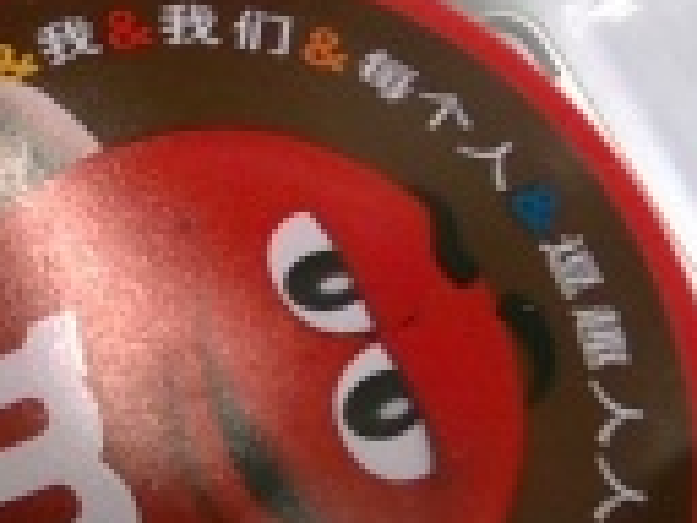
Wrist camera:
what is distance of the surface at (144, 345) to the camera
Answer in centimeters. Reply in plain English. Answer: That's 7 cm.
Say the depth of the surface at (618, 138). Answer in centimeters. Reply in plain English. Answer: It's about 19 cm away.
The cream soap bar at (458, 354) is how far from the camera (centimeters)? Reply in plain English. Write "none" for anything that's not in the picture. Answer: none
Give a pixel on the round red candy tin, and its distance along the optical axis in centimeters. Write "none" for anything that's not in the picture. Answer: (193, 438), 7 cm
